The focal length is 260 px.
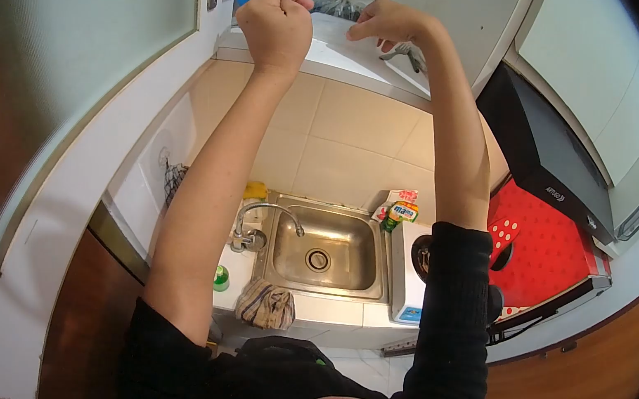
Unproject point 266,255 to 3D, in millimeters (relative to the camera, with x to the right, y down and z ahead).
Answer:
(-179, 191, 846)

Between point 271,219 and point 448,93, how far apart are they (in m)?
0.768

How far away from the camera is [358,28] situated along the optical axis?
27.4 centimetres

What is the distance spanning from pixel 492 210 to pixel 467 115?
89.0 cm

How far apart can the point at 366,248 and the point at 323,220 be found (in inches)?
8.53

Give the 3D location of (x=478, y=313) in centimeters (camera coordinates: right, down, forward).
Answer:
(17.0, 11.2, 20.7)

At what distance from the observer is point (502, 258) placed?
2.614 feet

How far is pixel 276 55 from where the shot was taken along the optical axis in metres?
0.218

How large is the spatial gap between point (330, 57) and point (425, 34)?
0.128 metres

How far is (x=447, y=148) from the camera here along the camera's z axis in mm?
272

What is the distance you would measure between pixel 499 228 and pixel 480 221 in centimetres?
82.2

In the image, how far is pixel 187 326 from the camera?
191mm

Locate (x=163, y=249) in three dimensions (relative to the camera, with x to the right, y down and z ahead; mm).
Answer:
(-154, 49, 214)

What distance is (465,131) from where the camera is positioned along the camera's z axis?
246 millimetres

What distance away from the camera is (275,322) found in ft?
2.240

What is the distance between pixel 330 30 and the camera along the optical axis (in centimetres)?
32.7

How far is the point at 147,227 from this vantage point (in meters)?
0.256
